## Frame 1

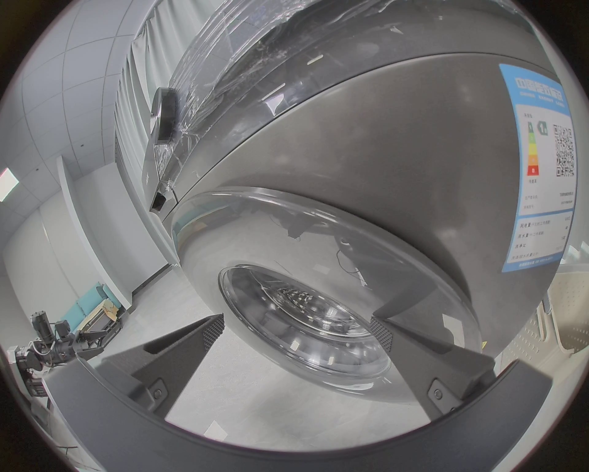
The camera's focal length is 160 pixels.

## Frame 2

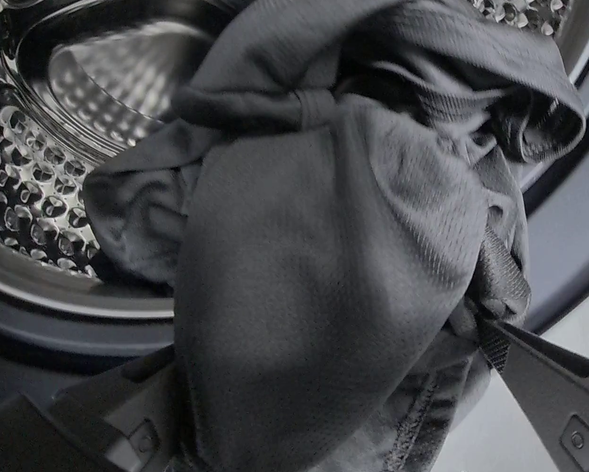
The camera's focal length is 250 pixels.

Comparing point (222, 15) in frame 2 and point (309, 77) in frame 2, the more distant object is point (222, 15) in frame 2.
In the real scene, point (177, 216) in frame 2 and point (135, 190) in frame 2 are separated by 3.1 cm, point to point.
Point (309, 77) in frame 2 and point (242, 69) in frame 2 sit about 2.1 cm from each other.
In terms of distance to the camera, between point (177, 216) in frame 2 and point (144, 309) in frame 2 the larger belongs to point (177, 216) in frame 2.
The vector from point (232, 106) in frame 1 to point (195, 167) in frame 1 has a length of 5.9 cm.
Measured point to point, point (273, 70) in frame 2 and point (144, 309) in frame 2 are 11.3 cm apart.
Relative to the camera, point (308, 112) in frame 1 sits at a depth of 5.6 cm.
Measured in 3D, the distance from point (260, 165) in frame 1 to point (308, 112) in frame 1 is 3.5 cm.
